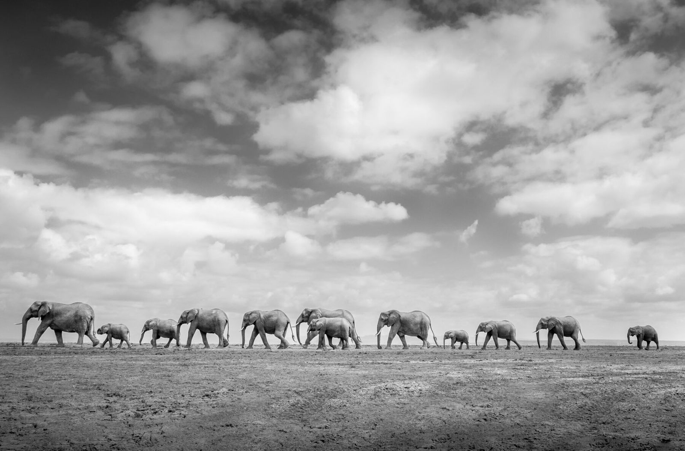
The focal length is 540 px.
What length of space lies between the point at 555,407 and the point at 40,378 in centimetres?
1433

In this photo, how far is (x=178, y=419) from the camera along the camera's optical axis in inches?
484

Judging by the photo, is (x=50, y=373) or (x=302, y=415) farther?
(x=50, y=373)

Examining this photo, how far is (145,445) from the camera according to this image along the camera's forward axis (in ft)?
35.8

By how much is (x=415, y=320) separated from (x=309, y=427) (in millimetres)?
34002

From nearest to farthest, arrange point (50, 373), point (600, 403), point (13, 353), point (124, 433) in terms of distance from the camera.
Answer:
point (124, 433)
point (600, 403)
point (50, 373)
point (13, 353)

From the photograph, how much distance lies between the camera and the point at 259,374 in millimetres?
17609

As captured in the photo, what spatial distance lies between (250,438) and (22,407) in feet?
18.4

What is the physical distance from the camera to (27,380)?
15539 mm

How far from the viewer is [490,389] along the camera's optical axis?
1553 centimetres

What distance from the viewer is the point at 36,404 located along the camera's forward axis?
12.9 meters

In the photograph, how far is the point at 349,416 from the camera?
42.7 feet

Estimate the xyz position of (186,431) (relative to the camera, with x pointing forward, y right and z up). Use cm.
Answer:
(1169, -335, -440)

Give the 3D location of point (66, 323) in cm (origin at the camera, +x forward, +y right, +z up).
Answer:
(3362, -1705, -604)

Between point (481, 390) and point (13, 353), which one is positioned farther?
point (13, 353)

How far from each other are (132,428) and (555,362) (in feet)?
61.9

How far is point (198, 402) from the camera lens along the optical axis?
13.6 m

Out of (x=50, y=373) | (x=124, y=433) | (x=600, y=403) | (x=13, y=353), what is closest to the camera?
(x=124, y=433)

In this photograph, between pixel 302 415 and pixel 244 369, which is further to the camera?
pixel 244 369

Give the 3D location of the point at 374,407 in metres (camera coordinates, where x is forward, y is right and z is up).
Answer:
(13.59, 0.81, -4.54)

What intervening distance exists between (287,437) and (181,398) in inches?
146

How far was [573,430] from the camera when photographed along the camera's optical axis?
40.8ft

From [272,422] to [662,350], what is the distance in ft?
147
